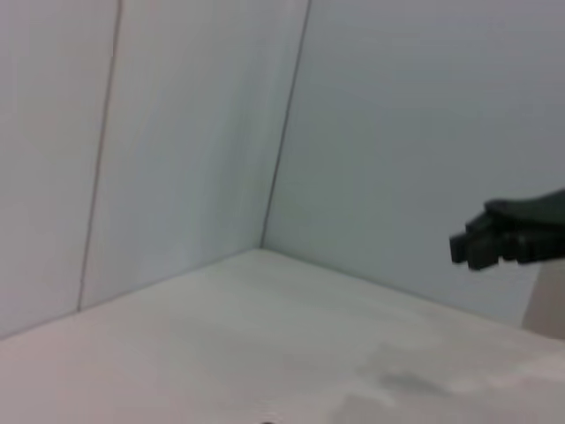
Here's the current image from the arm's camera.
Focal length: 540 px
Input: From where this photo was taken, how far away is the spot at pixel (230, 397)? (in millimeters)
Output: 419 mm.
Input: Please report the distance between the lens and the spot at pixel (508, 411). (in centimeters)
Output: 48.8 cm or so.
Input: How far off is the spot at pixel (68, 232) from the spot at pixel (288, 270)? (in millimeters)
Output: ~364 mm
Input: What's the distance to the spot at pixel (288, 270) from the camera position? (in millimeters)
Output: I'd say 766 mm.
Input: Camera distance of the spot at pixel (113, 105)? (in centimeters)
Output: Approximately 47.3 cm.
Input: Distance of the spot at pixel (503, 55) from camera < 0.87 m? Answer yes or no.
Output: Yes
